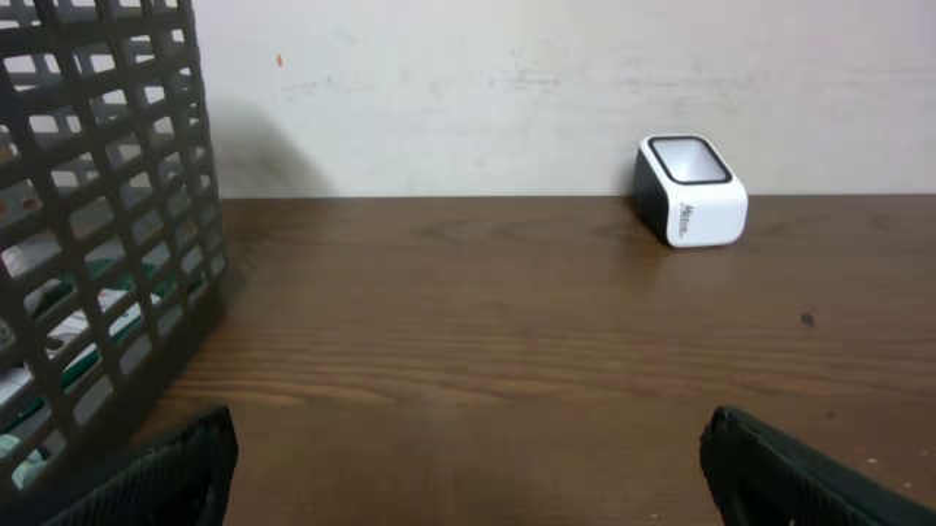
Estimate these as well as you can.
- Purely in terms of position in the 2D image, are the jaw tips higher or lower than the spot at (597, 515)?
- Higher.
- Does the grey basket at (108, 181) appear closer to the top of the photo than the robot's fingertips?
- Yes.
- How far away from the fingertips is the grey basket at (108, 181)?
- 0.266 m.
